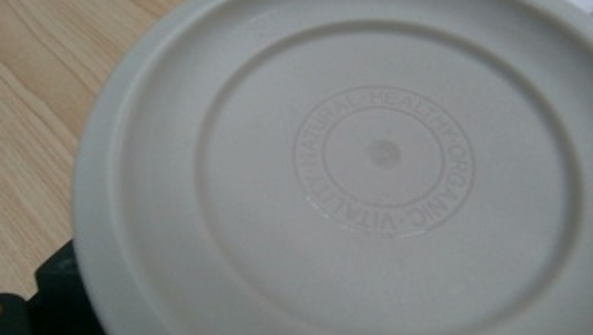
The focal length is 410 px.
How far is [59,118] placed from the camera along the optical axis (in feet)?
0.575

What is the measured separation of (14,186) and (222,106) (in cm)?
11.8

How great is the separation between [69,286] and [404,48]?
78 mm

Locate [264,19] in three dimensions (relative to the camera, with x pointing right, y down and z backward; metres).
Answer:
(-0.007, -0.032, -0.092)

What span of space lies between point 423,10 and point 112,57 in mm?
153

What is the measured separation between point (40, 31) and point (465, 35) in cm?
20.1

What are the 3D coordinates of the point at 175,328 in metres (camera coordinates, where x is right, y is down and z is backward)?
(-0.017, 0.023, -0.058)

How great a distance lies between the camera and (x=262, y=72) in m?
0.088

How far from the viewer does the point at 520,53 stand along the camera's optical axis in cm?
8.6

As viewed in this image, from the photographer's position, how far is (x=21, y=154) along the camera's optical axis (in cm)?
16.6

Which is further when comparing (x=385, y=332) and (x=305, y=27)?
(x=305, y=27)

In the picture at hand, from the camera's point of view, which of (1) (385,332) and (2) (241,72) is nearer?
(1) (385,332)

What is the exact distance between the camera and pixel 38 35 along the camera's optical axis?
204 millimetres

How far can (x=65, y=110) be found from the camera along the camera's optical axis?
177 millimetres

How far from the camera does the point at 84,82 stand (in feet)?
0.611

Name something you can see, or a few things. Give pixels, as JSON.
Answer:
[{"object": "lid", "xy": [381, 169]}]

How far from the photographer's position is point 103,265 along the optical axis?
62 millimetres
